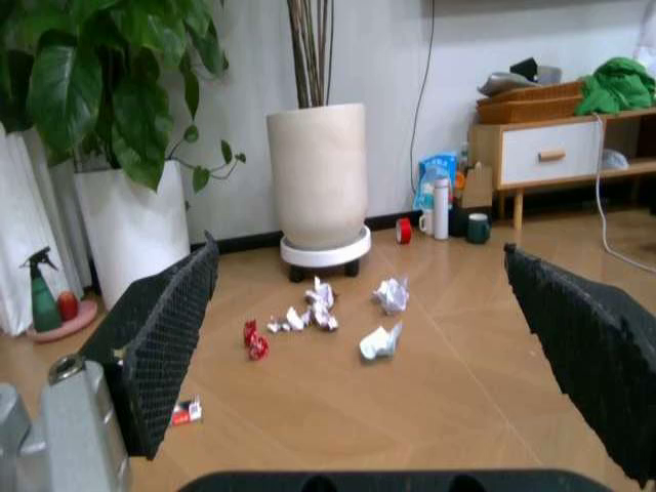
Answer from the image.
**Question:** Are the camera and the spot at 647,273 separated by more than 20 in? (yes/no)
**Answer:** Yes.

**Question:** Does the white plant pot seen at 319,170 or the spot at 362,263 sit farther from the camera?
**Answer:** Farther: the spot at 362,263

